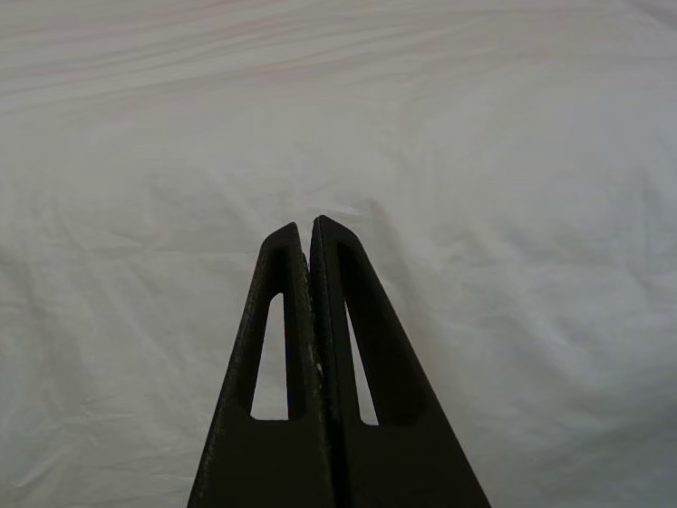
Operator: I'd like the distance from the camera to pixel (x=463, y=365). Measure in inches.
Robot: 17.7 inches.
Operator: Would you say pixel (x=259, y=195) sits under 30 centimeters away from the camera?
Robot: No.
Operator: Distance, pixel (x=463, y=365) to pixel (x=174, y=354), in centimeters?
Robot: 22.2 centimeters.
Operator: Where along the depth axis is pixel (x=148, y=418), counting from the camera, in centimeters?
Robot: 45.9 centimeters.
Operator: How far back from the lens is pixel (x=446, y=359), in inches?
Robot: 17.7 inches.
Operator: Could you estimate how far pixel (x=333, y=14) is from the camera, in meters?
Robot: 0.823 meters.
